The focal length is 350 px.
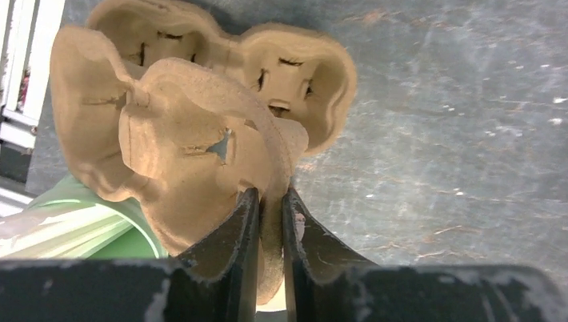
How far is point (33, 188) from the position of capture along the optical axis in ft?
1.277

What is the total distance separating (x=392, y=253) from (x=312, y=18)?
0.310m

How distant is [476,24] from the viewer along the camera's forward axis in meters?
0.338

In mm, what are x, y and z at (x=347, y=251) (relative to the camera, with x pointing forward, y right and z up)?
(82, 15, -21)

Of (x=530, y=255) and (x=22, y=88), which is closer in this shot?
(x=22, y=88)

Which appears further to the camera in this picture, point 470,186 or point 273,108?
point 470,186

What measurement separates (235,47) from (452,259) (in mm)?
398

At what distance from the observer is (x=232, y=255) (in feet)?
0.259

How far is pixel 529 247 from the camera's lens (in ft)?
1.528

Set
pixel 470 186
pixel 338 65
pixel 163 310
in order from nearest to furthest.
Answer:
pixel 163 310
pixel 338 65
pixel 470 186

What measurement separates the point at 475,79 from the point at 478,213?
0.567 feet

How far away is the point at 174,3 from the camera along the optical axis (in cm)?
25.5

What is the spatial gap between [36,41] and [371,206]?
407 millimetres

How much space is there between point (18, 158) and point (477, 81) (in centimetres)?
51.8

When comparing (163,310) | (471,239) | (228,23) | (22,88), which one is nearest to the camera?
(163,310)

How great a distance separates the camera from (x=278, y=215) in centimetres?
13.1

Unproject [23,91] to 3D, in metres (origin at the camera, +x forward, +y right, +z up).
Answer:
(0.360, -0.281, 0.074)

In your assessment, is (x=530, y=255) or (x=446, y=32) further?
(x=530, y=255)

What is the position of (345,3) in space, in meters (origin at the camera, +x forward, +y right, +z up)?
(0.324, 0.058, 0.149)

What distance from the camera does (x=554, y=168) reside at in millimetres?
415

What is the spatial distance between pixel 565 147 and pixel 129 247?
470mm

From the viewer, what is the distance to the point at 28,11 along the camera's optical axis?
0.329m

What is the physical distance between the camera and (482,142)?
15.55 inches
